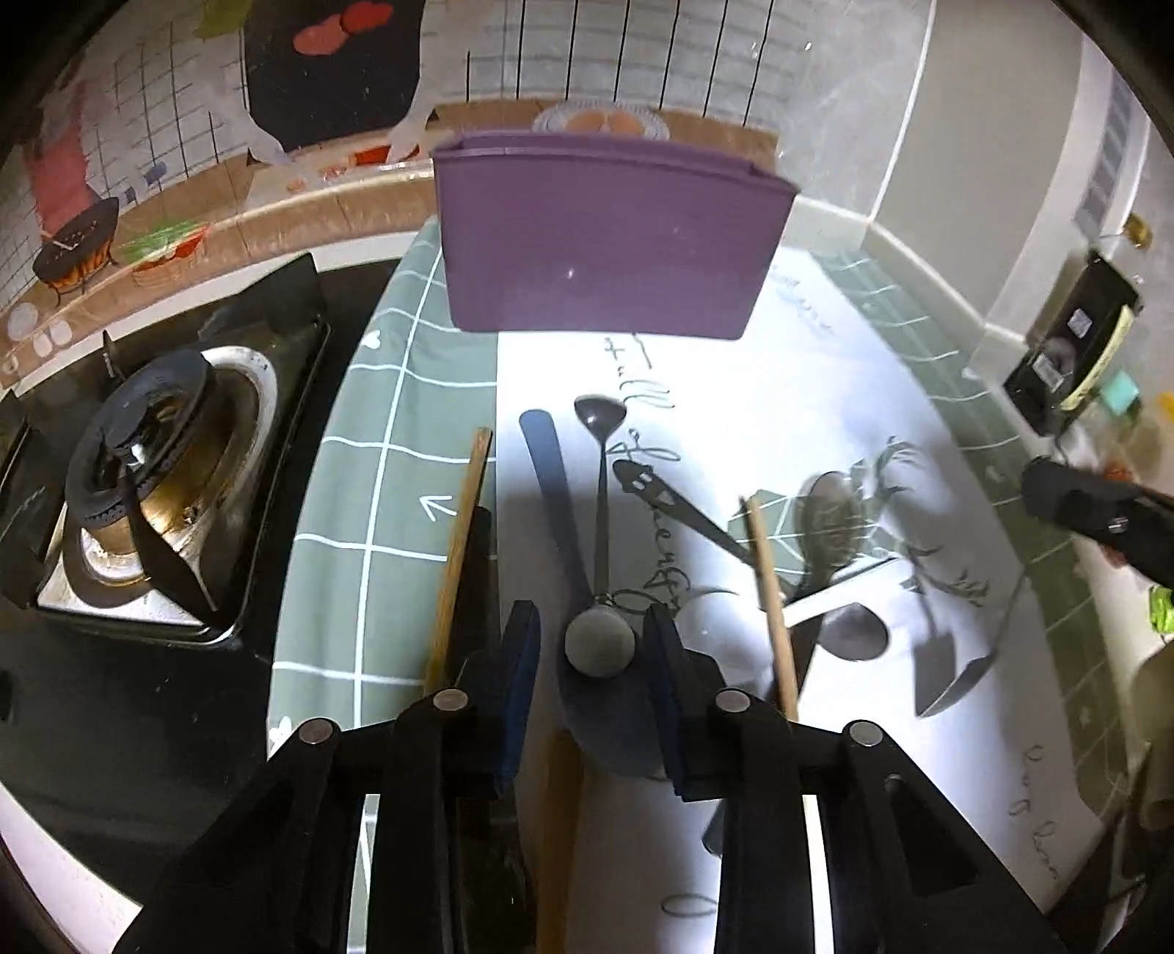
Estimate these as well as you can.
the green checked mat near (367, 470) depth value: 17 centimetres
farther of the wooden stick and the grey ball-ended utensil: the wooden stick
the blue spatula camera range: 19 centimetres
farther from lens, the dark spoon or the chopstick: the dark spoon
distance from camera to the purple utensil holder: 20 centimetres
